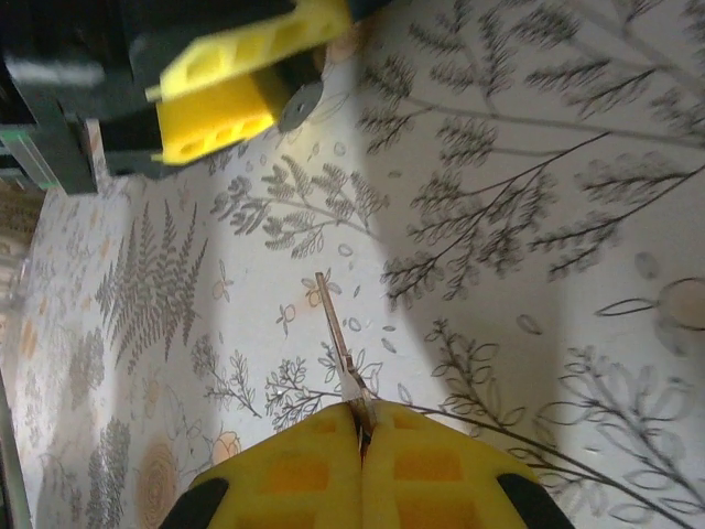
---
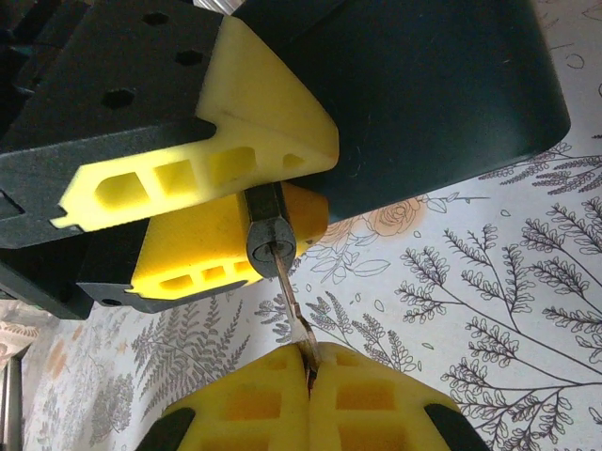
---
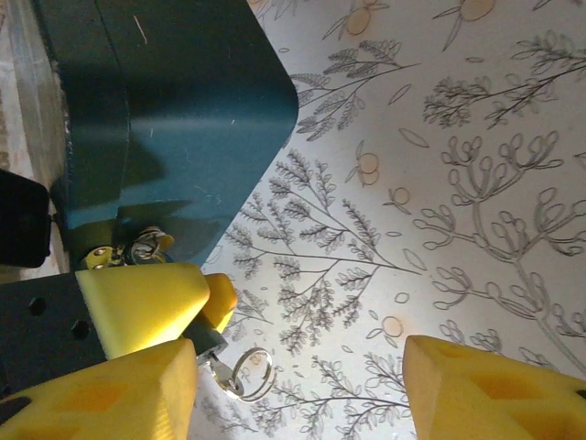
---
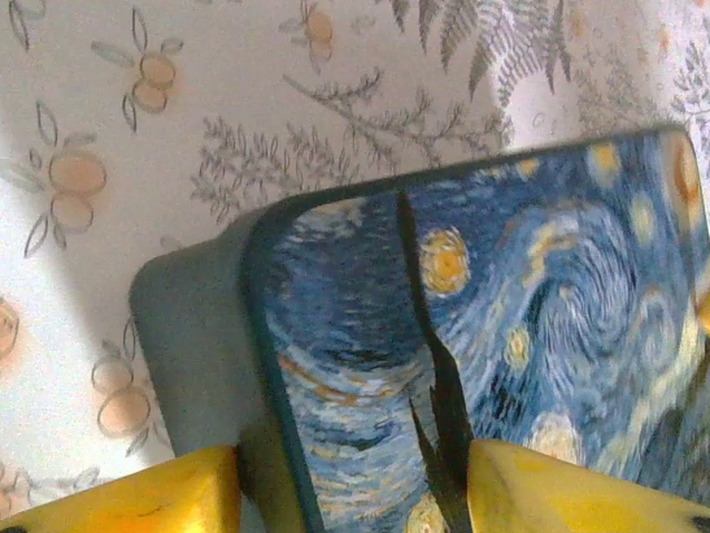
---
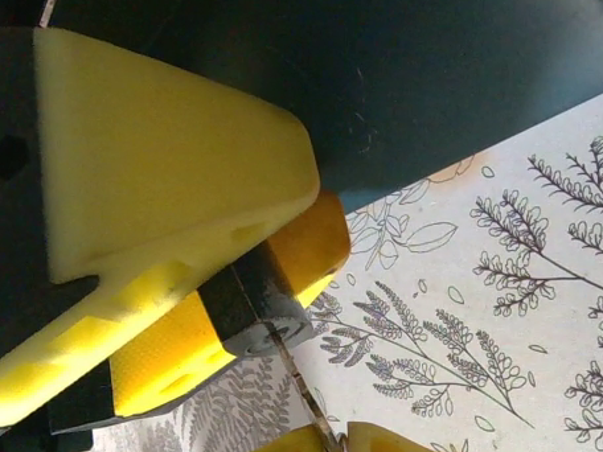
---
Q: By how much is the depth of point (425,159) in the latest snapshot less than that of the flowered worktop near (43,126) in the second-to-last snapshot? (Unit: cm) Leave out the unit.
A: 2.4
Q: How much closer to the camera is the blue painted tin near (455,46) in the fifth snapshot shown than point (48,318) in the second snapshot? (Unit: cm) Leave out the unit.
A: 43.9
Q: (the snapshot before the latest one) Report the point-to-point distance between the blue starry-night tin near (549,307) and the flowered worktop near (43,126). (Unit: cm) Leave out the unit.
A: 12.7
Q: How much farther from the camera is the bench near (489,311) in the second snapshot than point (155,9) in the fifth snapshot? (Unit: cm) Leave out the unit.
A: 4.2
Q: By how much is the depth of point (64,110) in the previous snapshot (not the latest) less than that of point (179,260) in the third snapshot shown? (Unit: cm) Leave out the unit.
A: 4.8
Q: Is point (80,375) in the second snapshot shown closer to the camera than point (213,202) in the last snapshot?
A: No.
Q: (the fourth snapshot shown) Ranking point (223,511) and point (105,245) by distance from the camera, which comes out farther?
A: point (105,245)
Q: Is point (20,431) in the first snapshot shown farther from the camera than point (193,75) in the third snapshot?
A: Yes.
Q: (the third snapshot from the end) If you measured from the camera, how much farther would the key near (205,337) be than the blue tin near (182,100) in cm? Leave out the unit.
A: 4.5
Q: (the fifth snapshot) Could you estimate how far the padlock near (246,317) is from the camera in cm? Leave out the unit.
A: 8.1
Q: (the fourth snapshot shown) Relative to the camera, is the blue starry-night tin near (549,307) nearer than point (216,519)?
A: No.
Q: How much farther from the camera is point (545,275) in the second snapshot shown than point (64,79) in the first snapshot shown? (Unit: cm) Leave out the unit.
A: 4.2
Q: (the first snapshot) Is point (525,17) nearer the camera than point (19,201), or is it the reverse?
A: point (525,17)
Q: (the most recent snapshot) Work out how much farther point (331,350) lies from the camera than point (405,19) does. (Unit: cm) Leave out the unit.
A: 11.7
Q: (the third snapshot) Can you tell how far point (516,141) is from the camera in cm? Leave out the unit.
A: 11.6
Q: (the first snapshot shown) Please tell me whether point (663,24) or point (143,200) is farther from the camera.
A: point (143,200)
